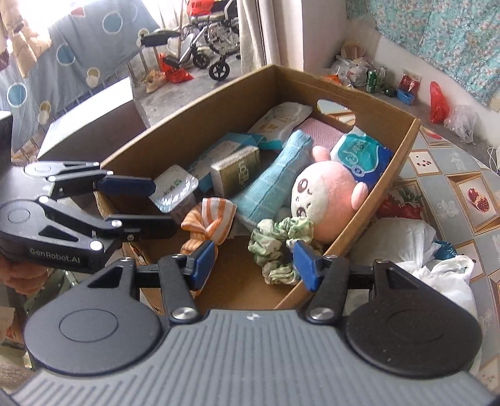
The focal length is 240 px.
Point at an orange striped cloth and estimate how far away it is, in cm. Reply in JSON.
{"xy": [208, 220], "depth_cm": 28.9}
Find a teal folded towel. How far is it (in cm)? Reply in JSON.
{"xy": [272, 184], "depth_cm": 31.1}
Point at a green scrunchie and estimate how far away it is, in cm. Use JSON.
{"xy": [275, 242], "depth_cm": 25.7}
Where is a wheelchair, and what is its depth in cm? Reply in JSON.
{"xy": [206, 37], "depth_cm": 163.9}
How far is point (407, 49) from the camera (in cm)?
119.4
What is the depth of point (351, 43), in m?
1.495
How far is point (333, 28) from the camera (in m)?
1.380
